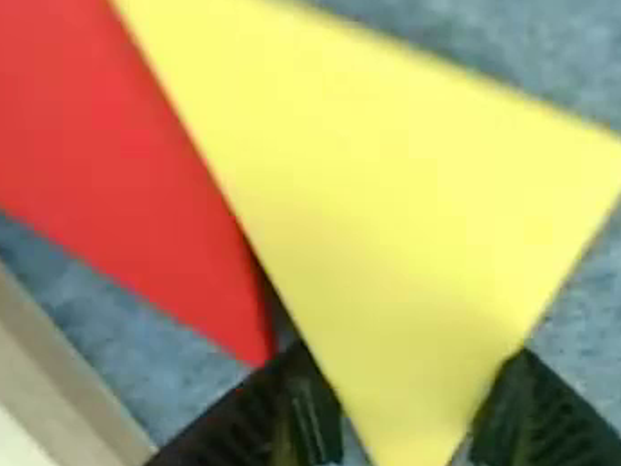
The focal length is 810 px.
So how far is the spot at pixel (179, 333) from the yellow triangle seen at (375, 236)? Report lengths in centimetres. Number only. 4.2
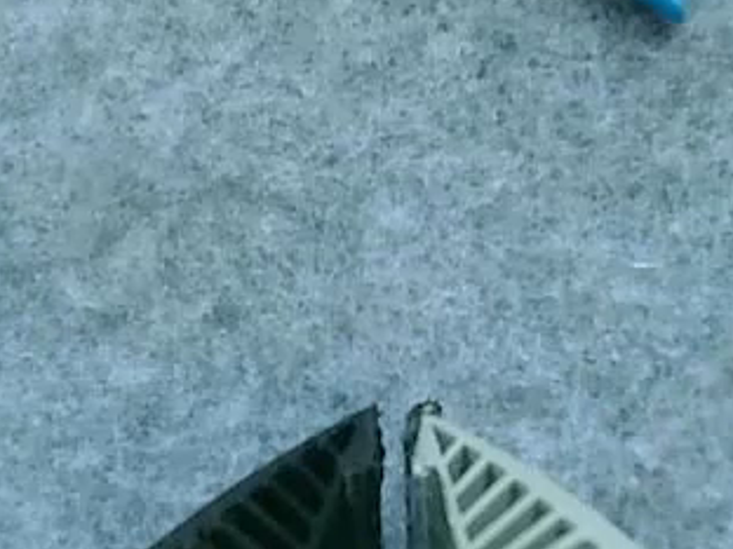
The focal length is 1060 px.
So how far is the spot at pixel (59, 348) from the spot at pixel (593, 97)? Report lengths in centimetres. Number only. 7.4
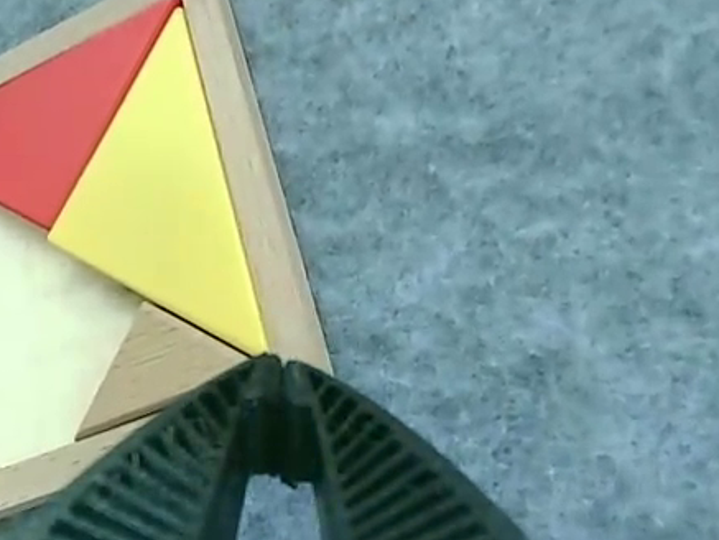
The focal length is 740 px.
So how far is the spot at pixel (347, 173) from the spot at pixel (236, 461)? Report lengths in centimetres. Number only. 7.8
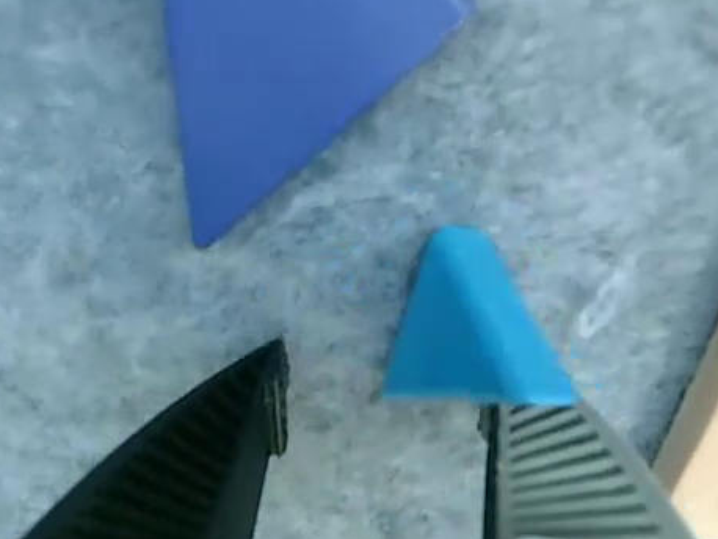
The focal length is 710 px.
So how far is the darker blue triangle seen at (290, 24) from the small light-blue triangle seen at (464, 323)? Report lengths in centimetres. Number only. 4.3
